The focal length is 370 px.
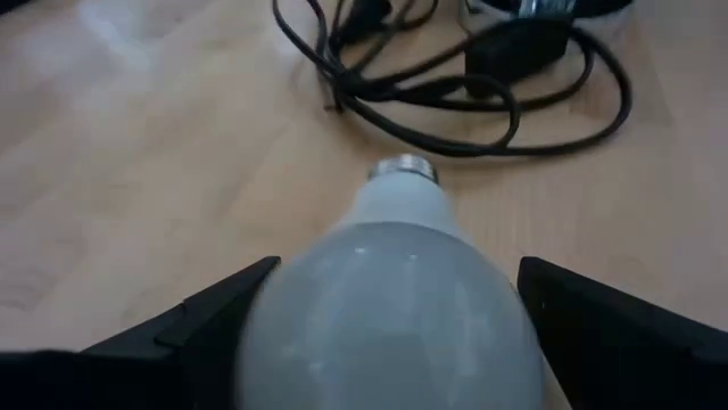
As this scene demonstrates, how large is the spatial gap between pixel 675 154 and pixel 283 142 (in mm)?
163

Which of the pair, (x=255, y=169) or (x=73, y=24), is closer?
(x=255, y=169)

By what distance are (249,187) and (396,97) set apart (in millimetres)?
73

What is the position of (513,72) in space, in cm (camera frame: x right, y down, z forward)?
(7.1, -6.6, 17.7)

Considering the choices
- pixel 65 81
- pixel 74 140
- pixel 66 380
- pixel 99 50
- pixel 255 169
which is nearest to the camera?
pixel 66 380

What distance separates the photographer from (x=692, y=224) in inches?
4.93

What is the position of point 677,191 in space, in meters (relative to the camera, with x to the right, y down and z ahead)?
(0.115, -0.006, 0.135)

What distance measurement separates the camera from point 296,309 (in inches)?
2.82

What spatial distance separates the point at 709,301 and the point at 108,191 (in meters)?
0.216

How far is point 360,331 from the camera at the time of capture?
0.218ft

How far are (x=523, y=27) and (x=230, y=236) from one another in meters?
0.160

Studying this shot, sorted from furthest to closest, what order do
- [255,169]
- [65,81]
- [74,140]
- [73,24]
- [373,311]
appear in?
[73,24]
[65,81]
[74,140]
[255,169]
[373,311]

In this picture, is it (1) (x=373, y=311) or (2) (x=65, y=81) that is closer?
(1) (x=373, y=311)

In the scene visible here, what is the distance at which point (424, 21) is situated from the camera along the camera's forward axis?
23.4cm

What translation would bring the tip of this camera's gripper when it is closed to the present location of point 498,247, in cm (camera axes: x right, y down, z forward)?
(3.4, -0.6, 1.4)

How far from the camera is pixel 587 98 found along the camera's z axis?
173 mm

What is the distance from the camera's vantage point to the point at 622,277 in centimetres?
11.4

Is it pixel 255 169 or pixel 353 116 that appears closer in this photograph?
pixel 255 169

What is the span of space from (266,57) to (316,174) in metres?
0.108

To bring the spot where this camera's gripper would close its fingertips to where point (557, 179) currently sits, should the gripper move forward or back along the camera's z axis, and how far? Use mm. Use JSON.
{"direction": "forward", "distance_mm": 33}

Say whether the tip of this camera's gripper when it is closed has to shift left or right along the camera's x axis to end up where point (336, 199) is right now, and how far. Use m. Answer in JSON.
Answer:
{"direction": "left", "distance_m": 0.022}

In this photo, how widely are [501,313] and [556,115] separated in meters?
0.127

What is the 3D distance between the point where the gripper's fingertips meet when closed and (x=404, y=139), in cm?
6.6

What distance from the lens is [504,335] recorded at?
0.234 feet

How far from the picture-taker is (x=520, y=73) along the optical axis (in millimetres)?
179

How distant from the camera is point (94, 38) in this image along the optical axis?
253 mm

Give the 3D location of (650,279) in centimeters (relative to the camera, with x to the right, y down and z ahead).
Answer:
(8.8, 2.2, 11.3)
